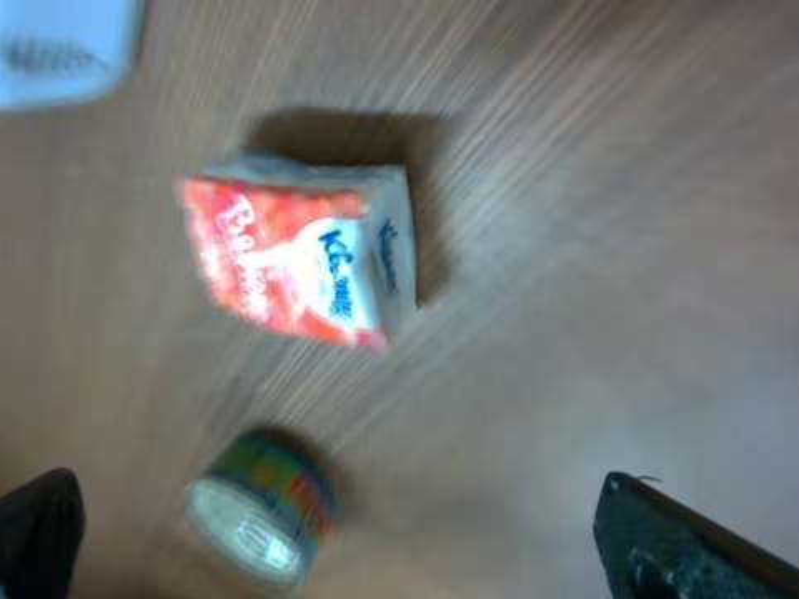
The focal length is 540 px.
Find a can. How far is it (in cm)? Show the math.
Location: (262, 504)
Edges: (217, 459), (316, 548)
Span in the image = √((316 - 217)² + (548 - 459)²) = 133 px
Real span ≈ 6.3 cm
Distance from the camera = focal length · real span / span in the image = 540 · 6.3 / 133 = 25.6 cm
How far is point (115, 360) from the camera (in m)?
0.310
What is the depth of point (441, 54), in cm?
13.8
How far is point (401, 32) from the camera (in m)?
0.140
